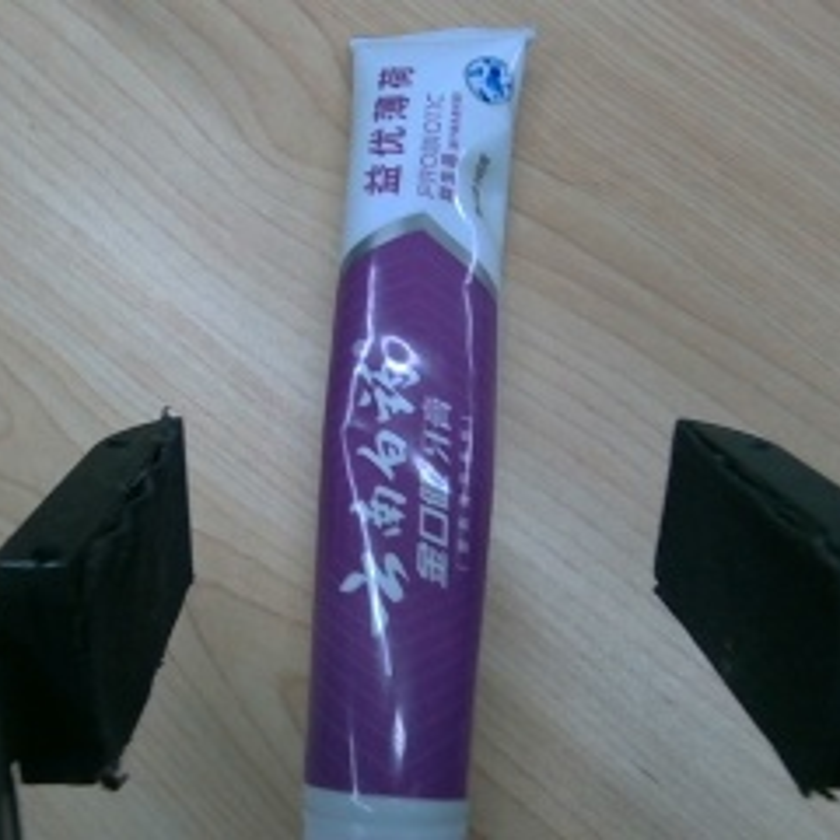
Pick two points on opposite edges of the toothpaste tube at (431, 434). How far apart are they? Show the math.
Actual span ≈ 3.4 cm
Edges: (323, 427), (494, 439)
Span in the image = √((494 − 323)² + (439 − 427)²) = 171 px
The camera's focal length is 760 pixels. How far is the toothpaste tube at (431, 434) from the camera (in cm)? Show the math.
Distance from the camera = focal length × actual span / span in the image = 760 × 3.4 / 171 = 15.1 cm
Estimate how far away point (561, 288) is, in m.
0.179
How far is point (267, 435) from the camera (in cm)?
16.9
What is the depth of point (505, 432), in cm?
17.0
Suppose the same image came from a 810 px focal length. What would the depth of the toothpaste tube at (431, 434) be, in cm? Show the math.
Distance from the camera = focal length × actual span / span in the image = 810 × 3.4 / 171 = 16.1 cm
